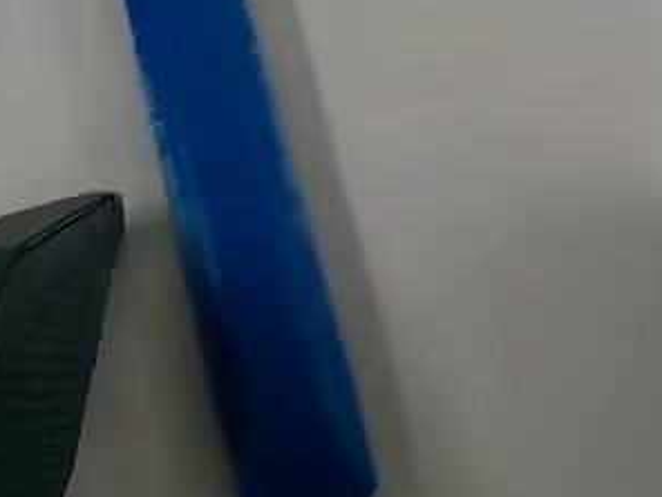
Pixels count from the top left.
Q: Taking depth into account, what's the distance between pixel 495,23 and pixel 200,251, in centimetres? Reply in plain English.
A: From pixel 495,23 to pixel 200,251 it is 5.1 centimetres.
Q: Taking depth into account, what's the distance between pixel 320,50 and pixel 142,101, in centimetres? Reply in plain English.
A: From pixel 320,50 to pixel 142,101 it is 2.4 centimetres.
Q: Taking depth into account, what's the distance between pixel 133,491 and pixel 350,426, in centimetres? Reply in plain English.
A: From pixel 133,491 to pixel 350,426 it is 2.4 centimetres.
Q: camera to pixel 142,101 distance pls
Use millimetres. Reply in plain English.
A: The z-distance from the camera to pixel 142,101 is 112 millimetres.
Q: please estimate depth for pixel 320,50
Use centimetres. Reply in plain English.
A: The estimated depth of pixel 320,50 from the camera is 11.5 centimetres.
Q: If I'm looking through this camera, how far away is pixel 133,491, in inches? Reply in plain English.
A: Pixel 133,491 sits 3.8 inches from the camera.
